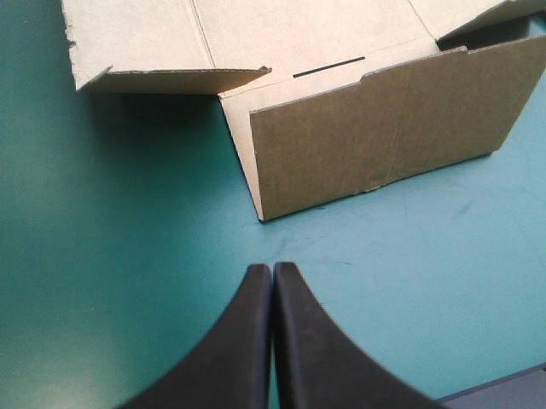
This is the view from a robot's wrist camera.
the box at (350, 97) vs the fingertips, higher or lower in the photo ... higher
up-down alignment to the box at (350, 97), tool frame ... 0.038 m up
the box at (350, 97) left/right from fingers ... 0.039 m to the right
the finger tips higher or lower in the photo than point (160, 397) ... higher
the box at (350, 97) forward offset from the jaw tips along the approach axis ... 0.106 m
